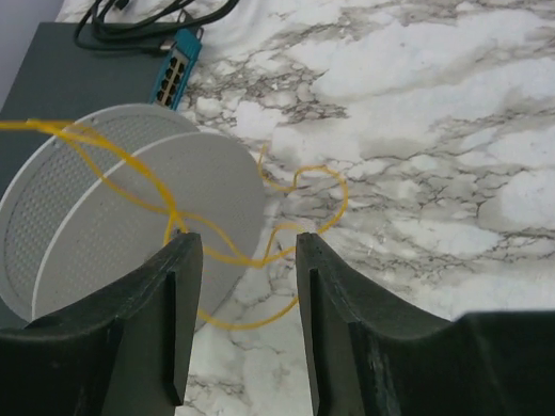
1. How far does the marble sit from the gripper fingertips?
That's about 29.4 centimeters.
2. How far does the arm still need to advance before the fingertips are even with the white perforated spool @ [52, 180]?
Estimated 10.3 centimeters.
3. Checking alignment with the white perforated spool @ [52, 180]: does the arm go left or right?
Left, that's it.
